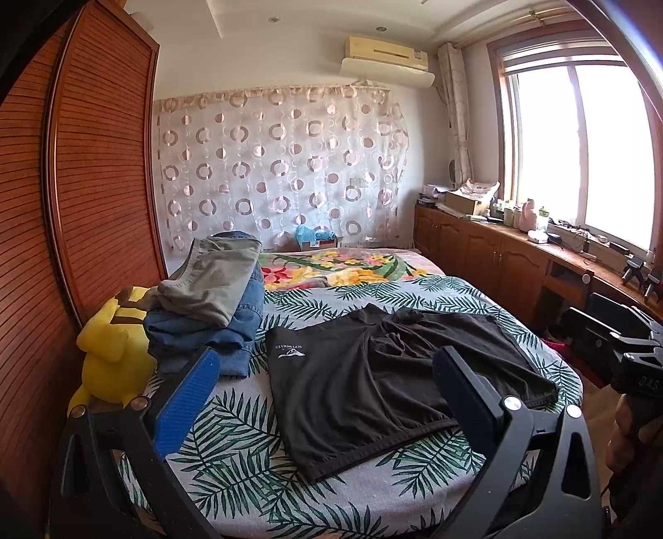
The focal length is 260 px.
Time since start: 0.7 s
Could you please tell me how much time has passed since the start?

0.7 seconds

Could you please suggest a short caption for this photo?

A gripper reaches toward a dark shirt spread out on a bed.

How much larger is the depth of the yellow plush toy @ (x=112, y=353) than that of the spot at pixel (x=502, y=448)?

35.5 centimetres

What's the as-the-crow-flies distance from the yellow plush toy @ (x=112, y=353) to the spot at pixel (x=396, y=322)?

59.2 centimetres

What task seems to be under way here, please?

It looks like clothes are being folded on the bed.

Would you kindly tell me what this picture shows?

It shows a bedroom with a patterned bed, a dark shirt laid flat, a pile of clothes, wooden furniture and a bright window, with black gripper jaws in the foreground.

